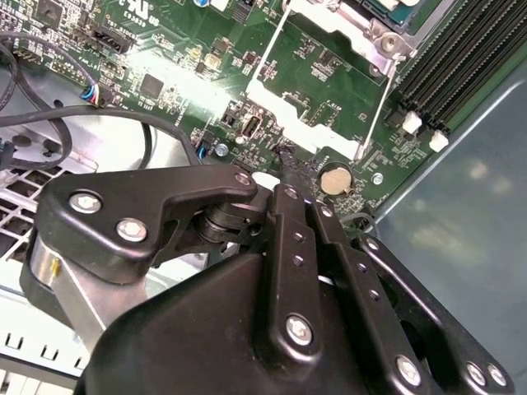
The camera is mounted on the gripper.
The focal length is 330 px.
Q1. Please work out how wide the chip at x=151, y=88 is. Report lengths in cm. Roughly is fine.
A1. 1 cm

